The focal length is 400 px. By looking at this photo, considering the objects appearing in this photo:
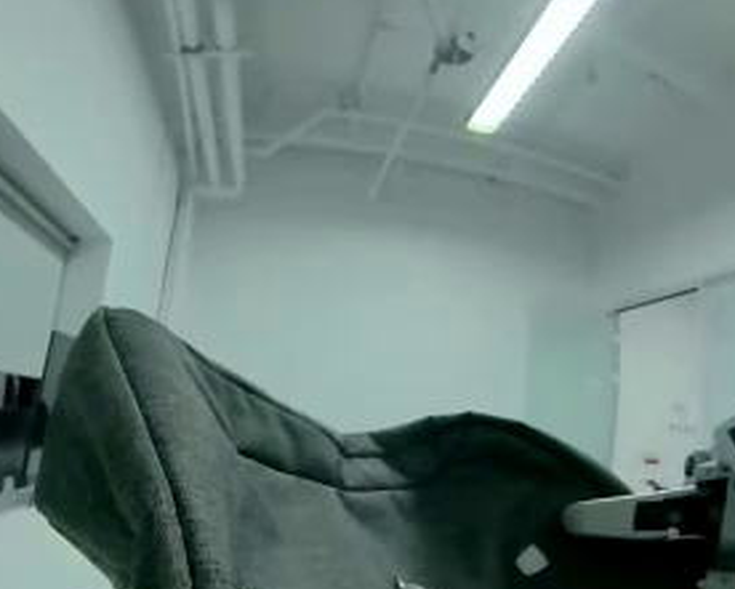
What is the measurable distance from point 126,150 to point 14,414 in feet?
4.63

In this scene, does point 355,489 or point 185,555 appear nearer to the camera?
point 185,555

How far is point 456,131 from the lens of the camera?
11.124 feet

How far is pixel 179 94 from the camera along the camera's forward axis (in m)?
2.09

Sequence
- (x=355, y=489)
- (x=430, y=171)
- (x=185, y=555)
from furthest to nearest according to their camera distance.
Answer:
(x=430, y=171), (x=355, y=489), (x=185, y=555)

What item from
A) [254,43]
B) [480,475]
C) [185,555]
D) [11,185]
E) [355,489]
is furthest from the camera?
[254,43]

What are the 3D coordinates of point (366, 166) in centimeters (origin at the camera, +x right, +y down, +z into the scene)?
(1.9, -110.1, 366.9)

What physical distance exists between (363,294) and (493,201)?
1575 mm

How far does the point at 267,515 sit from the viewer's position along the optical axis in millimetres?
167

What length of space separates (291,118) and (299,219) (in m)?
0.83

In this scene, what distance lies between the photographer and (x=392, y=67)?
9.825ft

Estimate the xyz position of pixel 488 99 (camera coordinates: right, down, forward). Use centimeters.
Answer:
(76.1, -115.1, 253.6)

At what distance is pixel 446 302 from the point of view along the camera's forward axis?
3536 mm

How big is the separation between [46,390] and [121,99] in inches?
57.80

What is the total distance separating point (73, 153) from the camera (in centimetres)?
116.0

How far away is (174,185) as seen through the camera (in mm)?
2719

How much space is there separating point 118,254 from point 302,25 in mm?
1970

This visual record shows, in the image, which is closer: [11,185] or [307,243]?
[11,185]

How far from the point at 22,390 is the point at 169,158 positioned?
6.057 ft

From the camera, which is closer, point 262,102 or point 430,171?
point 262,102

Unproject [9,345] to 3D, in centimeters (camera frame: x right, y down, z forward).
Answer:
(-123.6, 12.1, 103.9)

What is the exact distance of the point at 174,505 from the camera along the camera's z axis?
0.08m

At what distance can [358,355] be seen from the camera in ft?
10.53
